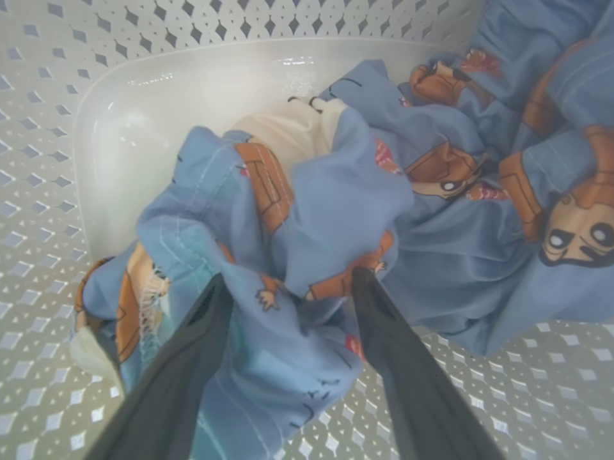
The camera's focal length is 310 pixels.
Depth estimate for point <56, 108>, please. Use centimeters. Its depth is about 13 centimeters.
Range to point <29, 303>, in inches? 5 inches.
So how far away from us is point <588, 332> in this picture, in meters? Maybe 0.14 meters.
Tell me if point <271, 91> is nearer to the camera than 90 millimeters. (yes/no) No.
